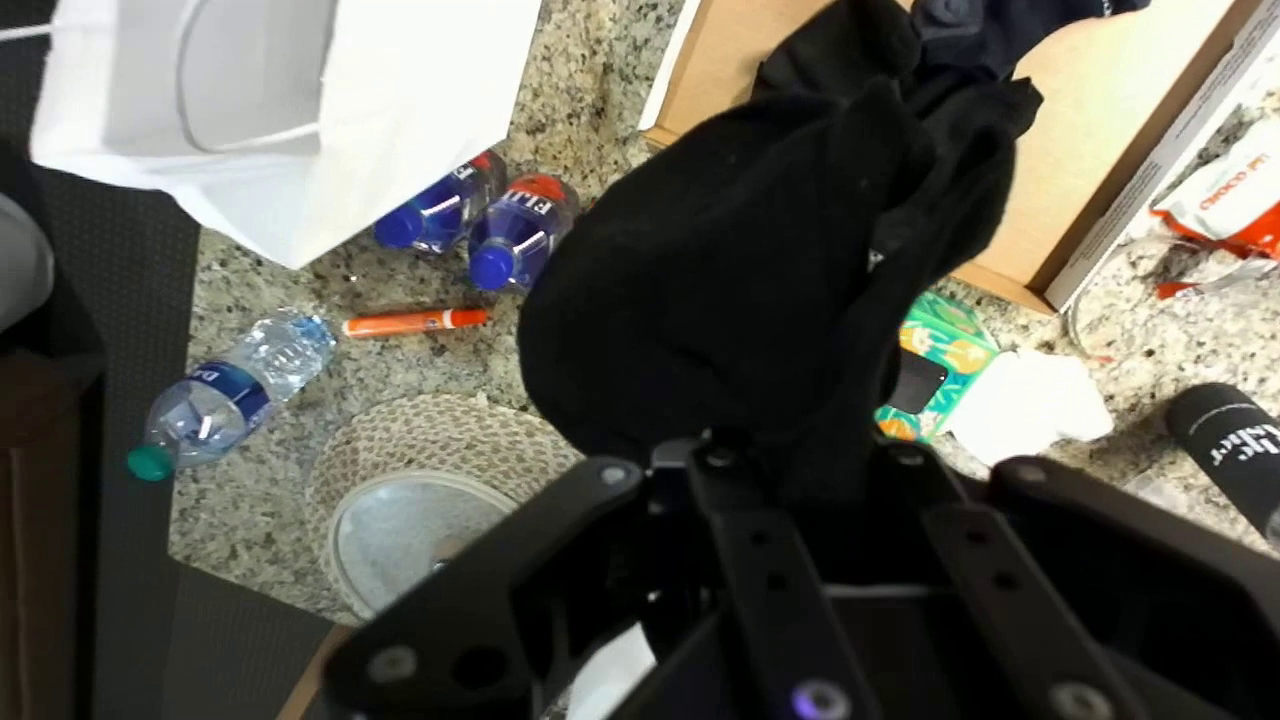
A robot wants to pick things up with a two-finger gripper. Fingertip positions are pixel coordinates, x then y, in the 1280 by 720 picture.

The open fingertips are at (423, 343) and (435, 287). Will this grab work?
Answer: Yes

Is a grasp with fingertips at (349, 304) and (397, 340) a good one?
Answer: No

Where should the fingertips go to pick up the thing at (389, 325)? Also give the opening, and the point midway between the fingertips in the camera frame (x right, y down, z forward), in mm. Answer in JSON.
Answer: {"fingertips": [[414, 297], [425, 336]], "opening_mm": 37, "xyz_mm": [-196, -38, 639]}

